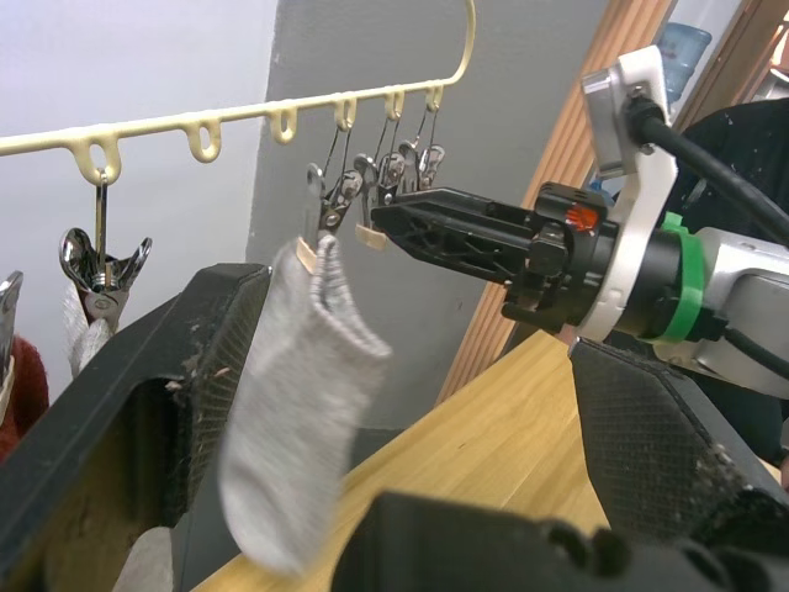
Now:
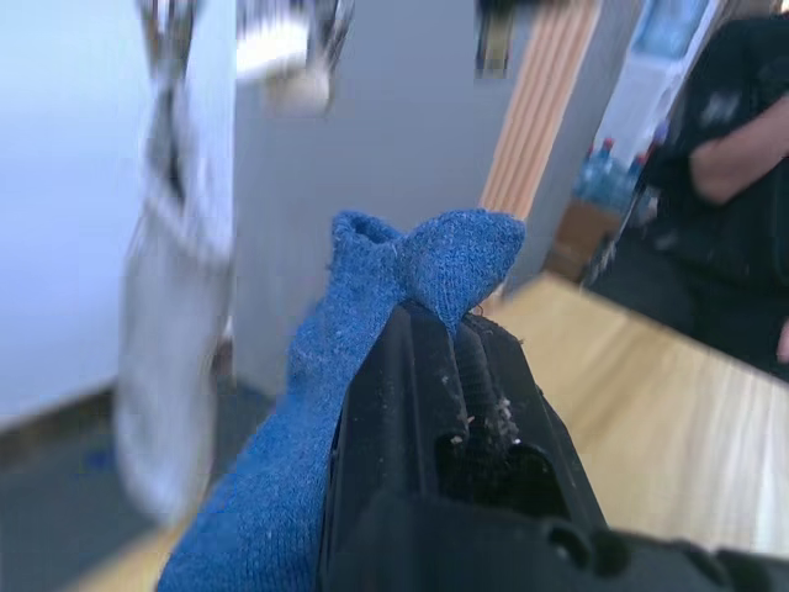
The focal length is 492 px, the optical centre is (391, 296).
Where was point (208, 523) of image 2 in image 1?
on the gripper
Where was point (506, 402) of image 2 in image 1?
on the gripper
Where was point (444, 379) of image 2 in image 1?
on the gripper
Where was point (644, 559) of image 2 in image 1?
on the gripper
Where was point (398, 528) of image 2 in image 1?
on the gripper
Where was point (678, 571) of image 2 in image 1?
on the gripper
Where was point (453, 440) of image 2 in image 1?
on the gripper
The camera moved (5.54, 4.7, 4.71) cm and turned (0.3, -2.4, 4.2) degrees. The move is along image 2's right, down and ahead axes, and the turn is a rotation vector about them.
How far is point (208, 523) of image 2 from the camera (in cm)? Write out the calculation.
In image 1: it moves with the camera, so can't triangulate
Estimated depth ≈ 8.2 cm
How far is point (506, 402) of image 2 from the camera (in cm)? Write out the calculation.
In image 1: it moves with the camera, so can't triangulate
Estimated depth ≈ 6.9 cm
